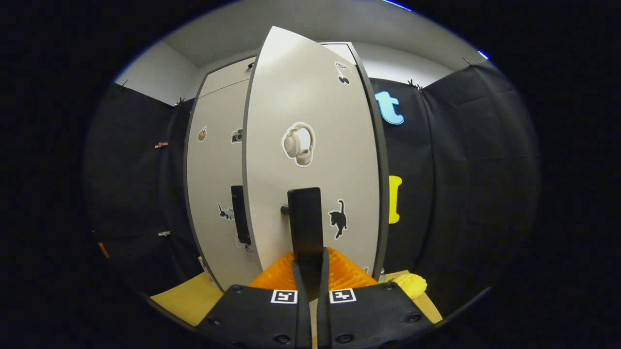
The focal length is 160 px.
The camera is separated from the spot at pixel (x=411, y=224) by 59.3 cm.
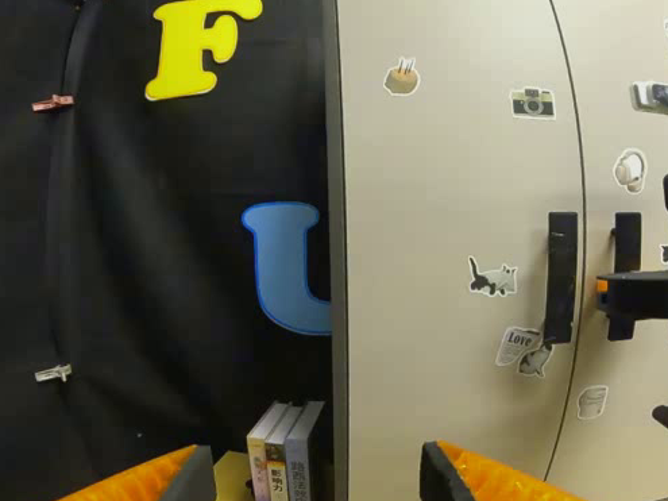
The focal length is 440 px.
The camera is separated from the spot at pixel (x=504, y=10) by 40.7 cm.
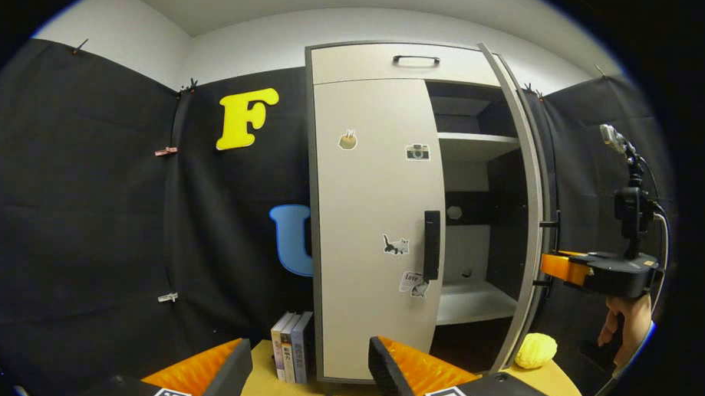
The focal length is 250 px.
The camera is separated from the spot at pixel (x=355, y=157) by 50.5 cm.
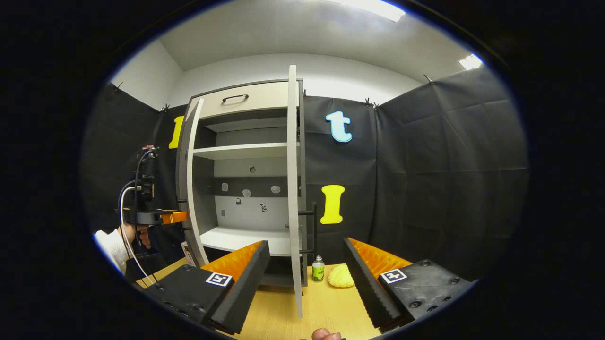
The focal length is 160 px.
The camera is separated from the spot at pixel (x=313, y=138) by 90.9 cm.
